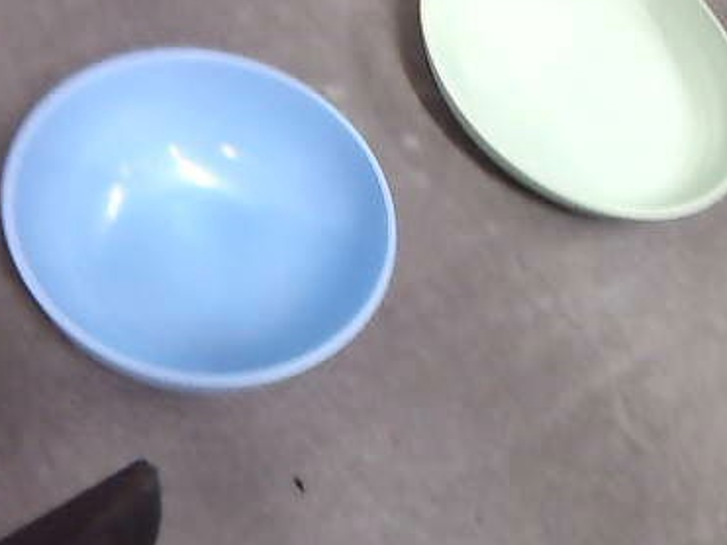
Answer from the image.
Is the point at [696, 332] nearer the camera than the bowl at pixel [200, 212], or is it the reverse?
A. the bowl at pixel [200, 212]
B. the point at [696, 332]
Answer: A.
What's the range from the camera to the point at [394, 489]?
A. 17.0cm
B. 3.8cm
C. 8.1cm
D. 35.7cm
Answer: D.
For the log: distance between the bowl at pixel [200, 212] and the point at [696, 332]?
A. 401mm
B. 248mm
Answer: B.
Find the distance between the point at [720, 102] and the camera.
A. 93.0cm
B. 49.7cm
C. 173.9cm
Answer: B.
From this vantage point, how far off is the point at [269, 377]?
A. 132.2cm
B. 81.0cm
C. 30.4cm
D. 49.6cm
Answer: C.
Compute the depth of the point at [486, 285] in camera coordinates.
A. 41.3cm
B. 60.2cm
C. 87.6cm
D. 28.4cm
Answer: A.
